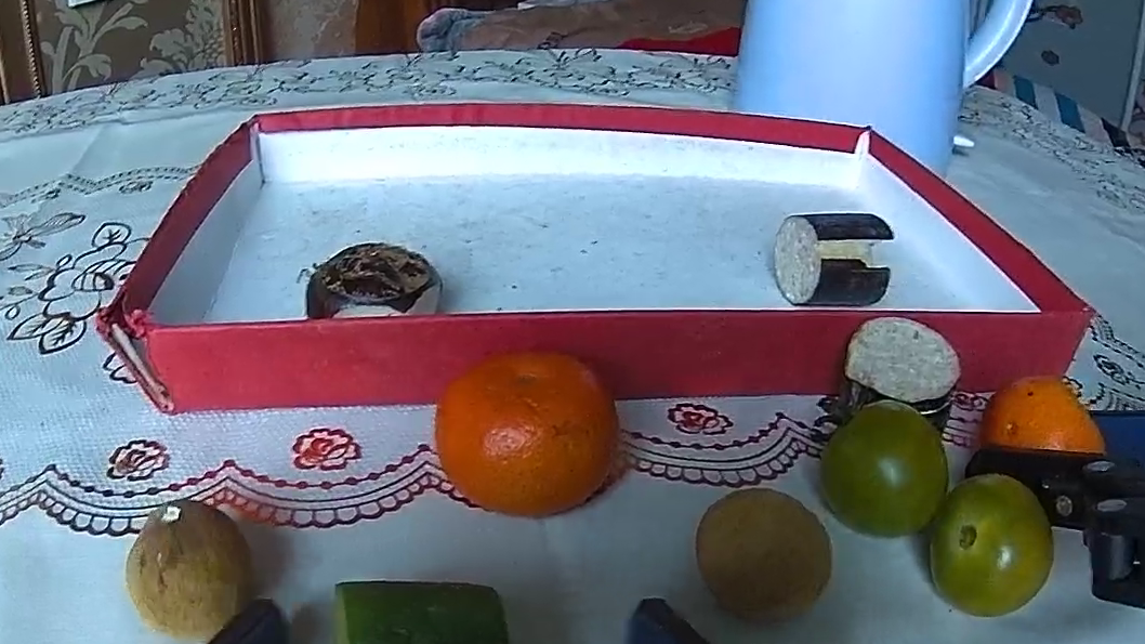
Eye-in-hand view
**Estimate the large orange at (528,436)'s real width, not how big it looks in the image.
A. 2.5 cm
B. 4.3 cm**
B

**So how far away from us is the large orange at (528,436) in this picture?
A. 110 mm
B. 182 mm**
B

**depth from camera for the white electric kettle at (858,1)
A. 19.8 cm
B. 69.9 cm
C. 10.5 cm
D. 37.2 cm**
D

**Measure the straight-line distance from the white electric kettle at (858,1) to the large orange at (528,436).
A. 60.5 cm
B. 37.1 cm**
B

